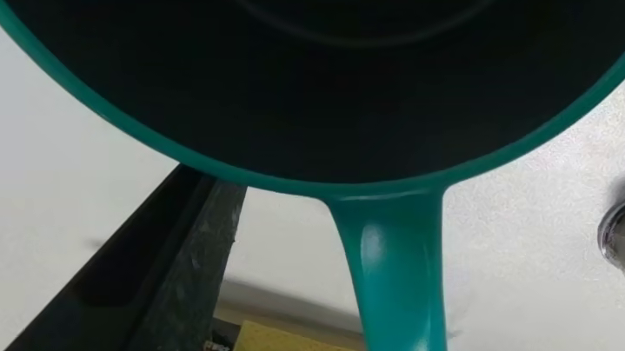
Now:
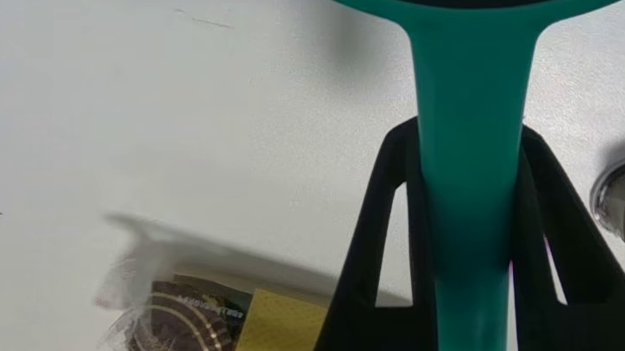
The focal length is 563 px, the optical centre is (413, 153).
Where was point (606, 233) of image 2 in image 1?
[614, 270]
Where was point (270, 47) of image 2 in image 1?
hidden
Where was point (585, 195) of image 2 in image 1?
[593, 230]
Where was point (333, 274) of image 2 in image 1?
[326, 304]
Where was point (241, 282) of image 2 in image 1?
[231, 313]
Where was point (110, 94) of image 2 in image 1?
[91, 122]
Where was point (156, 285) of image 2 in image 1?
hidden
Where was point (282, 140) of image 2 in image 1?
hidden
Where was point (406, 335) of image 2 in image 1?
on the gripper
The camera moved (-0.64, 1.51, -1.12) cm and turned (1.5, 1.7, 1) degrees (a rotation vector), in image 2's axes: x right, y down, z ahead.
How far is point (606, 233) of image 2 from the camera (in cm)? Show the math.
Same point in image 1: (614, 270)
Lens distortion: small
With the camera's turn undone = (614, 270) rotated by (-1.5, -1.7, -1) degrees = (599, 281)
Shift in y = 281 - 233 = 48 px
Pixels from centre = 281 - 153 = 128 px
Depth = (focal length * move down - pixels from centre * move ahead) / shift = (563 * 1.51 - 128 * (-1.12)) / 48 = (850.13 - (-143.36)) / 48 = 993.49 / 48 = 20.7 cm
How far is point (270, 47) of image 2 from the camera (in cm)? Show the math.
Same point in image 1: hidden, so can't triangulate
Depth by eye ~ 17.1 cm
